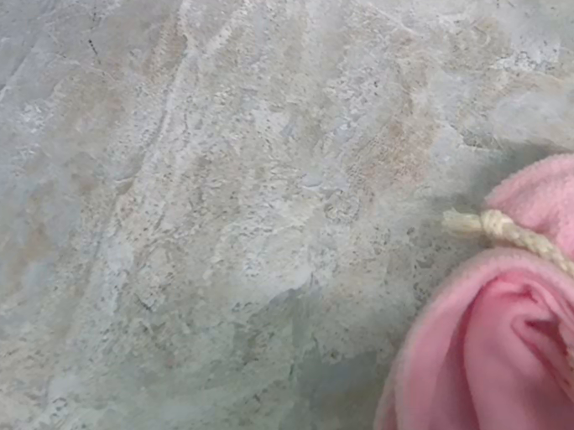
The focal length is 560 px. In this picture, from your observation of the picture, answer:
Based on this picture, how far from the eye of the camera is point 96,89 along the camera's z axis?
0.253 meters

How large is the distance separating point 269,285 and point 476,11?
14.5cm

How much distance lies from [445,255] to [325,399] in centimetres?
5.7

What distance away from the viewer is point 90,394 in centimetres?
19.2

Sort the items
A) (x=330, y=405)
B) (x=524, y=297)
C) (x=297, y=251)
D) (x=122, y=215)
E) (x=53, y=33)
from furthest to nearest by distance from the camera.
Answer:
(x=53, y=33) > (x=122, y=215) > (x=297, y=251) > (x=330, y=405) > (x=524, y=297)

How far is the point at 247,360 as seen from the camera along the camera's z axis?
18.6 cm

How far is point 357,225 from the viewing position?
200 millimetres

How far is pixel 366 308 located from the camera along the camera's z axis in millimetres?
185

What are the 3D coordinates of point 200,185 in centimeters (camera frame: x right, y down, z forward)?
(-2.9, -1.1, 22.0)

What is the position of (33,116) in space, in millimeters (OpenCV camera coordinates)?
(-97, -38, 251)

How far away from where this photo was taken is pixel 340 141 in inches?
8.58

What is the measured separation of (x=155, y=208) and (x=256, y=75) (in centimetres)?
6.5

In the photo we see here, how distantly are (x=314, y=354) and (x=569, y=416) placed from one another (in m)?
0.076

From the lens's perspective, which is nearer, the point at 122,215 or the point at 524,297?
the point at 524,297

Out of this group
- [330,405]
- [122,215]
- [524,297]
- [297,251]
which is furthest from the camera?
[122,215]

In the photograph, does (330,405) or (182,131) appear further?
(182,131)

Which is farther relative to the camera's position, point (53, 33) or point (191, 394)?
point (53, 33)

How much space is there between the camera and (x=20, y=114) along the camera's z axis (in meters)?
0.253

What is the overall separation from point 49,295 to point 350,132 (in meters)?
0.113

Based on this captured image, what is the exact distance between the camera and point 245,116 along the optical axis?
23.2 centimetres

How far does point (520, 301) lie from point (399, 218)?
0.186ft

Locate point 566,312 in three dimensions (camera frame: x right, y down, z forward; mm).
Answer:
(75, 25, 143)

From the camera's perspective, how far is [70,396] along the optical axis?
193 mm
